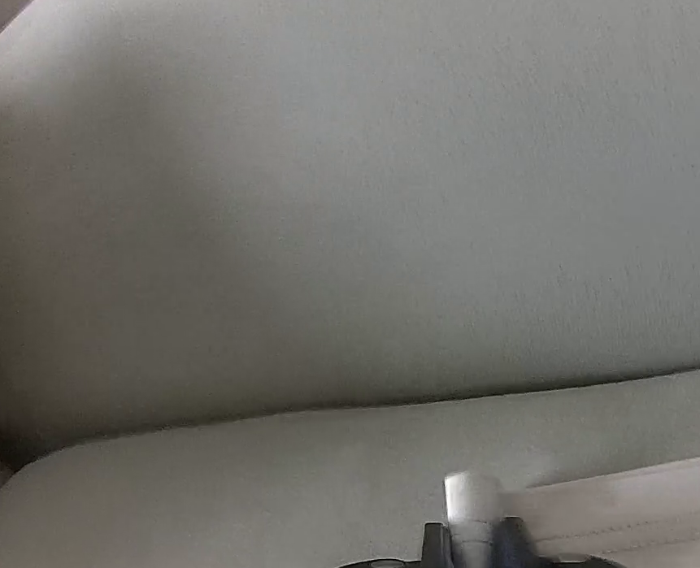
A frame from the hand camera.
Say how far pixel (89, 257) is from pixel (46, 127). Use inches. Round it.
3 inches.
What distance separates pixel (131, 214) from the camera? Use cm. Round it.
30 centimetres.
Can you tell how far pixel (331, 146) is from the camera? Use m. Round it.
0.25 metres.
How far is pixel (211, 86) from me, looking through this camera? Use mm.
259 millimetres.
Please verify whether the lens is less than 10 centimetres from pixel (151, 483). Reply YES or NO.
NO.
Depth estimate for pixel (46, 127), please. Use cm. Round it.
32 centimetres.
